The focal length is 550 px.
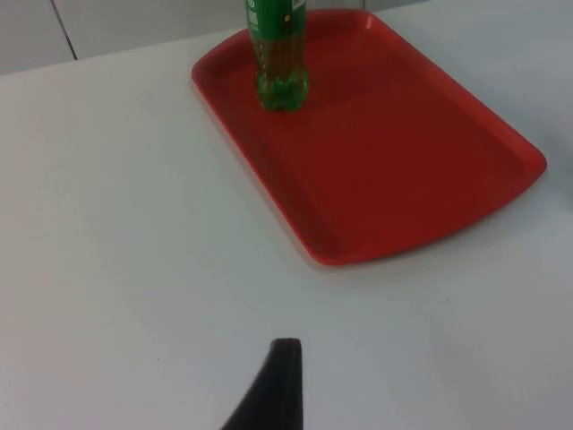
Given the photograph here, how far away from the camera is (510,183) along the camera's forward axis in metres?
0.537

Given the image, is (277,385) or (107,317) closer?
(277,385)

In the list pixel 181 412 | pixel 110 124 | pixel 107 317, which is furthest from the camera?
pixel 110 124

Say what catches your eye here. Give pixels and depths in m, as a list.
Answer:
- upright bottle (279, 53): 0.565 m
- tray (403, 178): 0.549 m

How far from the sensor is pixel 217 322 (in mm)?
457

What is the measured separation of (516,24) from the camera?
2.373ft

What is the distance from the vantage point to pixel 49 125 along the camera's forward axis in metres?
0.634

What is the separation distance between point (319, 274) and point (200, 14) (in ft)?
1.375

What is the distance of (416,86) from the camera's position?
0.644 metres

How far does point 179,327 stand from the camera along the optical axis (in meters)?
0.456

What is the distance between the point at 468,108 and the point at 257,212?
267 millimetres

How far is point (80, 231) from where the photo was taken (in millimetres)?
529

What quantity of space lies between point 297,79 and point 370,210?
0.584 ft

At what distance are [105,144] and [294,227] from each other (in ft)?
0.823

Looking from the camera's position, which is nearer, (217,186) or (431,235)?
(431,235)

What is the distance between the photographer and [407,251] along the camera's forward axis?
496 millimetres

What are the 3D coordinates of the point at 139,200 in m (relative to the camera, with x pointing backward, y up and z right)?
(-0.551, 0.024, -0.151)

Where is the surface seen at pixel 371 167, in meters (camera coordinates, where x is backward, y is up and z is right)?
(-0.563, 0.059, 0.083)
